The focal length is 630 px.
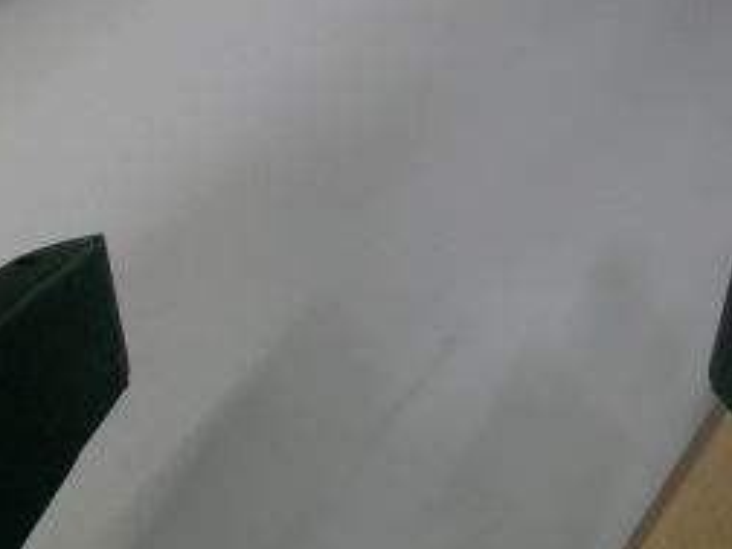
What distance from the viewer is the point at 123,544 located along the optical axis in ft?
0.368

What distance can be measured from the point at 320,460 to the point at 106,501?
40 mm

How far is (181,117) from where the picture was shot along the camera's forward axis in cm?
15.7

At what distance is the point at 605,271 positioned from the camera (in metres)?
0.128

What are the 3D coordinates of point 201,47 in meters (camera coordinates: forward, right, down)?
(0.167, -0.043, -0.060)

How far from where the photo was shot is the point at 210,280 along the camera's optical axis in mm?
135

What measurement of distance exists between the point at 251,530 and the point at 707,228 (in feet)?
0.358

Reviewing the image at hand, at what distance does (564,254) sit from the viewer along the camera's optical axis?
131 mm

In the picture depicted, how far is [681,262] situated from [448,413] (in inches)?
2.27

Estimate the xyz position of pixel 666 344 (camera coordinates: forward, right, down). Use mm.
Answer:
(120, 58, 13)

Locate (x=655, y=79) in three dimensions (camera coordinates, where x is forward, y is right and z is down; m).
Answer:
(0.150, 0.069, -0.047)

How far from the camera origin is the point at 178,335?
13.0 cm

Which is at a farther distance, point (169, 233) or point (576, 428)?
point (169, 233)

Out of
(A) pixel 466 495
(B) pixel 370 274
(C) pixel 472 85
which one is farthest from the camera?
(C) pixel 472 85

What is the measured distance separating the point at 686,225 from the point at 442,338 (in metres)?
0.058

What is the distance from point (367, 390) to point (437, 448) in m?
0.017

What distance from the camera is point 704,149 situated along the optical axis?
14.0 centimetres

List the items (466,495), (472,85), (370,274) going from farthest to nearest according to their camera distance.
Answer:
(472,85) > (370,274) > (466,495)

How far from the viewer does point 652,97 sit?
147 millimetres

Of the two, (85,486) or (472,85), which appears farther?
(472,85)

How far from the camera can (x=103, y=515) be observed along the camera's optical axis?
11.5 cm

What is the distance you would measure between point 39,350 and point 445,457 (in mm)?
71
